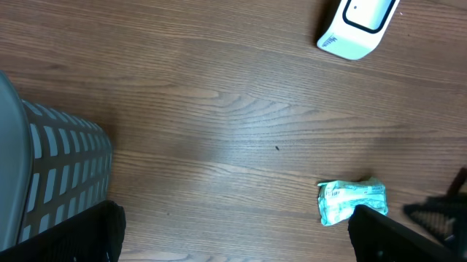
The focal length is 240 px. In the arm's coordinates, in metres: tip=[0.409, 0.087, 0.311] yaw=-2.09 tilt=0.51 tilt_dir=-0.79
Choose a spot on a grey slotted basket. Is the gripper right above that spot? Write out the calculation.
Grey slotted basket: pixel (71, 145)
Going straight down, the gripper lands at: (206, 156)
Offset right in the image ≈ -0.132 m
Offset up in the image ≈ 0.022 m
Image right, in the arm's axes = (cos(yaw), sin(yaw)) = (cos(-2.09), sin(-2.09)) = (-0.496, -0.868)
Image up, in the arm's axes = (-sin(yaw), cos(yaw)) = (0.868, -0.496)
Move = offset right · image right + offset up · image up = -0.132 · (-0.496, -0.868) + 0.022 · (0.868, -0.496) = (0.085, 0.104) m
New position = tip + move = (0.409, 0.087) + (0.085, 0.104) = (0.494, 0.191) m
Length of the move = √(0.085² + 0.104²) = 0.134 m
Lined up (within 0.02 m)? 0.134 ≥ 0.02, so no
